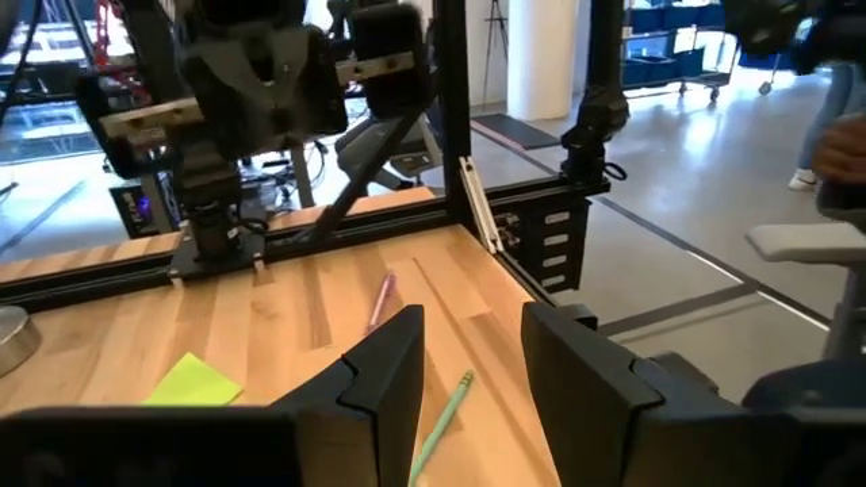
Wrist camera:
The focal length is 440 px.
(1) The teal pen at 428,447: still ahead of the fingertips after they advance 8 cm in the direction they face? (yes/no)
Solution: Yes.
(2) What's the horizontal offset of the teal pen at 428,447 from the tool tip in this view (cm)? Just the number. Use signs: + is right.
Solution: -1.7
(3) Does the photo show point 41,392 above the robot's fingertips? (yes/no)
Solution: No.
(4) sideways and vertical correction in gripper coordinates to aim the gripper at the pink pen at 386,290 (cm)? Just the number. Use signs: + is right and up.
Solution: [-7.3, -18.0]
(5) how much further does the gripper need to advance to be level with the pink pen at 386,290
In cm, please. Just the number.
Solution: 39.6
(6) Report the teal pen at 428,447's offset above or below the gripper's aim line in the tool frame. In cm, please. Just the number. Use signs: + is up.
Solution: -20.8
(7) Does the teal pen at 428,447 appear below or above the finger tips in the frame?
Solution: Below.
